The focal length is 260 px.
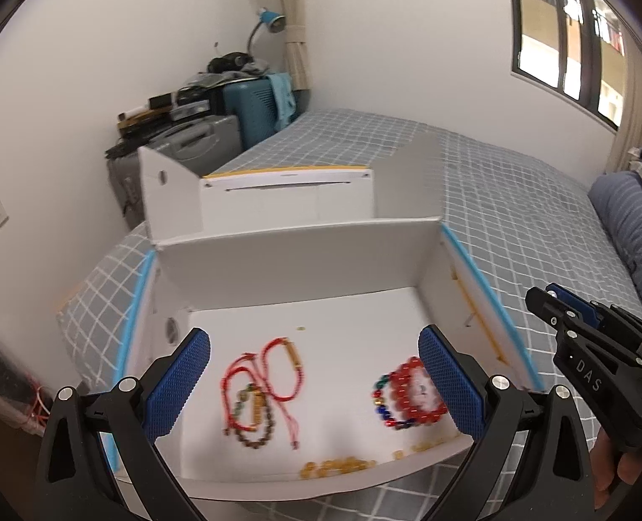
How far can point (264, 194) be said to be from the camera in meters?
0.469

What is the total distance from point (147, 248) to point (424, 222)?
1.504 ft

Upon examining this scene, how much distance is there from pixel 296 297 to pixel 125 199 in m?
0.706

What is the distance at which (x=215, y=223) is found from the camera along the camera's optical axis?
0.457m

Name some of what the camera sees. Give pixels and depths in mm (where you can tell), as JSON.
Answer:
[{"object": "teal suitcase", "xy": [253, 106], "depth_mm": 837}, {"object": "striped blue pillow", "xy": [627, 219]}, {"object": "red bead bracelet", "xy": [404, 394]}, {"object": "white open cardboard box", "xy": [298, 253], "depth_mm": 283}, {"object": "window", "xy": [568, 47]}]

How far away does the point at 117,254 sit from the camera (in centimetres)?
38.8

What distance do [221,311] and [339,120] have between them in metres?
1.013

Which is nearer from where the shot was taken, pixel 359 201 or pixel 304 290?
pixel 304 290

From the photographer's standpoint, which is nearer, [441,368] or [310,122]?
[441,368]

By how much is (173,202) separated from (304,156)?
22.65 inches

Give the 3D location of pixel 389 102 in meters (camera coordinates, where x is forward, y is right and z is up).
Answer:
(1.027, 0.328, 0.744)

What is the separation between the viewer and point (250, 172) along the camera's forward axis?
1.518 ft

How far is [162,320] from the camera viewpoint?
234 millimetres

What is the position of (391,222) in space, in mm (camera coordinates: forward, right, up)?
(278, 78, 43)

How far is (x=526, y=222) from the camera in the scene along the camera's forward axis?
1.828 feet

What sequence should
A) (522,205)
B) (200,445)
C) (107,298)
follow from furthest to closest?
(522,205)
(107,298)
(200,445)

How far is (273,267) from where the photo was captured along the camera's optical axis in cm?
29.0

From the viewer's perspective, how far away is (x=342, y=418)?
233 mm
